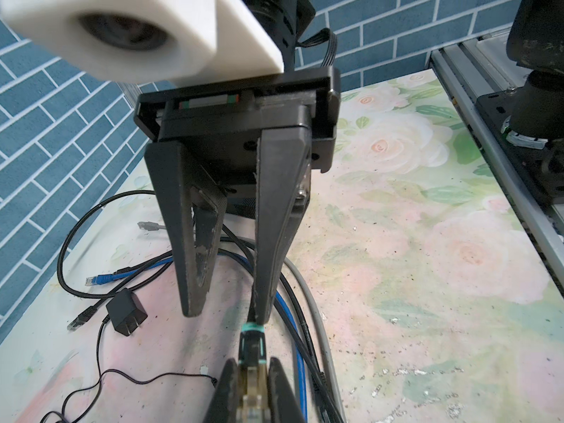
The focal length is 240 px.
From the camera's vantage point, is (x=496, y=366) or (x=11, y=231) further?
(x=11, y=231)

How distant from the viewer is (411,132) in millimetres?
408

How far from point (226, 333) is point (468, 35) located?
670 mm

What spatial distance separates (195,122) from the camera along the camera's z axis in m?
0.11

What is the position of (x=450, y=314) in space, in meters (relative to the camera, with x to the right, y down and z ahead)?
(0.148, 0.086, 0.226)

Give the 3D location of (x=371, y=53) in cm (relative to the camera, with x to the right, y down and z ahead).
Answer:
(18.6, -31.3, 56.8)

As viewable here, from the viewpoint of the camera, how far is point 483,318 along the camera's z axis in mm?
219

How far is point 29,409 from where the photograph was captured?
0.799 feet

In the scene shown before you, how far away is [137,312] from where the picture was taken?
280 millimetres

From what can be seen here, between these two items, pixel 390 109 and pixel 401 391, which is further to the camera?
pixel 390 109

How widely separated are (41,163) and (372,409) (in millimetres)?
661

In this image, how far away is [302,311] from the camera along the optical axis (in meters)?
0.25

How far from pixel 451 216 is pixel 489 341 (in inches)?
4.95

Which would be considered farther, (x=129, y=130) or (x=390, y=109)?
(x=129, y=130)

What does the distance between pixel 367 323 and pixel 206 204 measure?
190mm

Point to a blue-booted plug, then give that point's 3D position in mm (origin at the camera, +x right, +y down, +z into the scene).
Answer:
(101,279), at (-291, 101, 339)

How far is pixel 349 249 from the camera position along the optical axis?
0.964 ft

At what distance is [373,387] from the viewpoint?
7.87 inches
